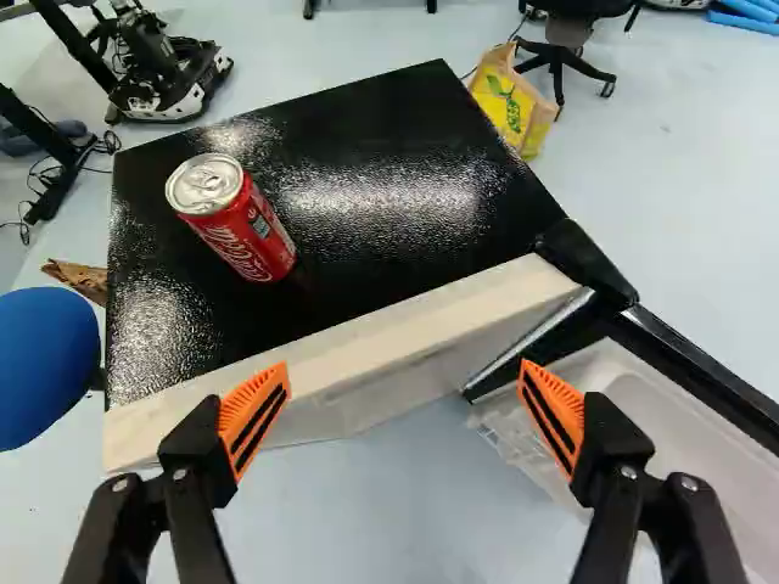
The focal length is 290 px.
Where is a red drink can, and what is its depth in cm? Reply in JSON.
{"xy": [237, 225], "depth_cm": 21.6}
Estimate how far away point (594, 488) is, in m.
0.112
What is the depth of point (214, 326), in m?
0.275
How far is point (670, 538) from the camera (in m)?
0.099
